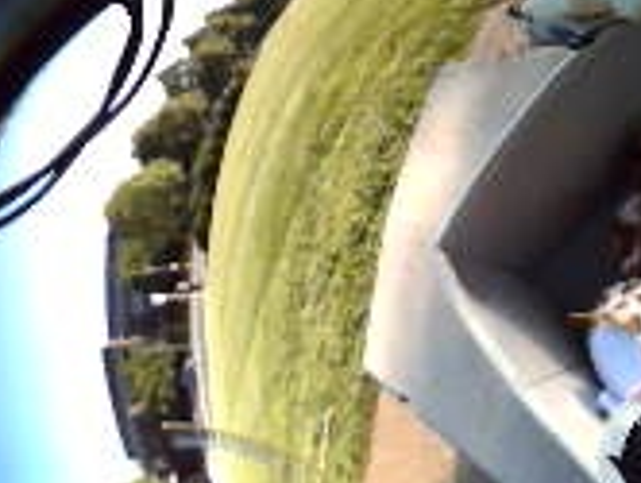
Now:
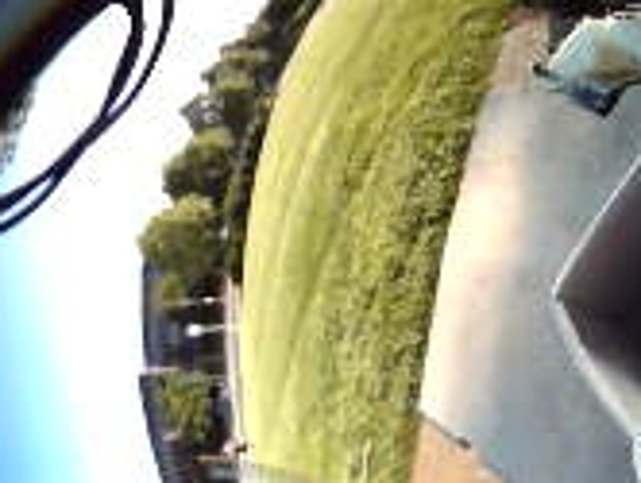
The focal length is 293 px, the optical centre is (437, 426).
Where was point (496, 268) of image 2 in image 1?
[431, 233]
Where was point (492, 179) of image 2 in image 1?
[435, 150]
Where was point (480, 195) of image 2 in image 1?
[424, 165]
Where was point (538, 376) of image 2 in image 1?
[465, 335]
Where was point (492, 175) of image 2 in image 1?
[435, 146]
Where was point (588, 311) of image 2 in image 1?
[481, 265]
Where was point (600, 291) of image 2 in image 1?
[491, 247]
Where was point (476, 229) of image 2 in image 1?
[417, 197]
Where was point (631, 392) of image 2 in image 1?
[506, 334]
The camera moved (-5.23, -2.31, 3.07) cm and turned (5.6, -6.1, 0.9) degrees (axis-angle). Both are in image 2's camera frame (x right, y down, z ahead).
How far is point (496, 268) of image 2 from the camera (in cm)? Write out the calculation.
Match in image 1: (431, 233)
Lens distortion: too large to triangulate
Depth ~ 37.3 cm
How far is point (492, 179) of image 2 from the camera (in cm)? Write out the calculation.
Match in image 1: (435, 150)
Lens distortion: too large to triangulate
Depth ~ 34.0 cm
